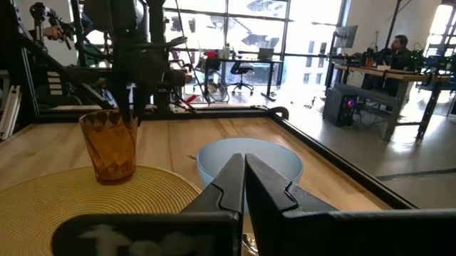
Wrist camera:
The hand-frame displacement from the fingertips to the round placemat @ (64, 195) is 266 mm to the left, 174 mm down and 207 mm forward.
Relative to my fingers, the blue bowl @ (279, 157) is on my right.
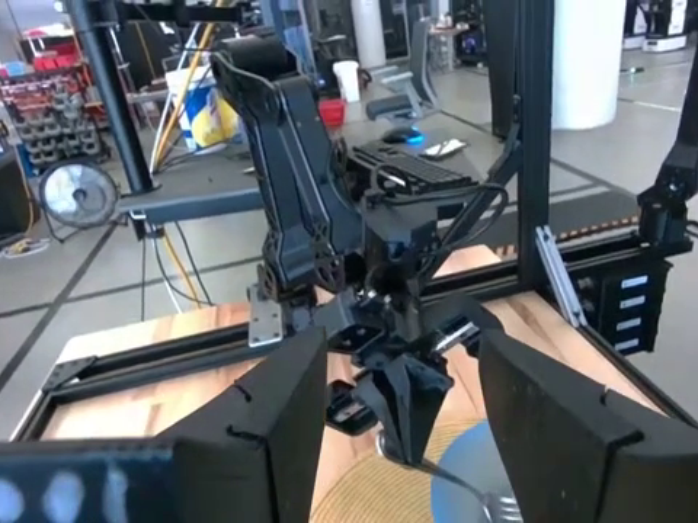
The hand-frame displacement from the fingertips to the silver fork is 97 mm to the right, 278 mm down and 220 mm forward.
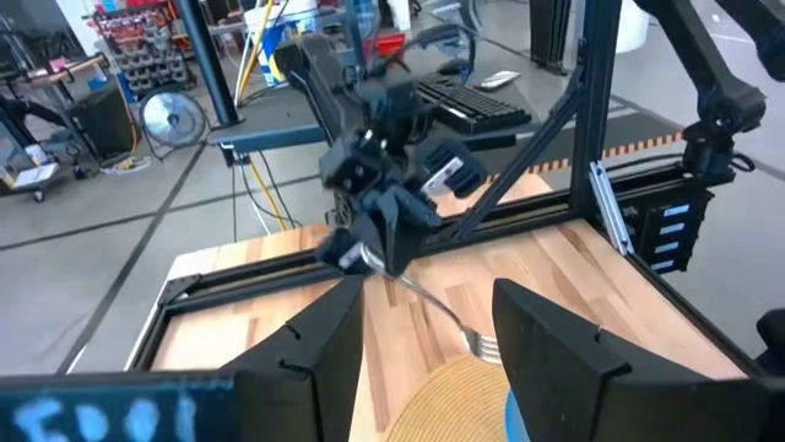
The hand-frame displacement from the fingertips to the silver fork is 98 mm to the right, 263 mm down and 331 mm forward.
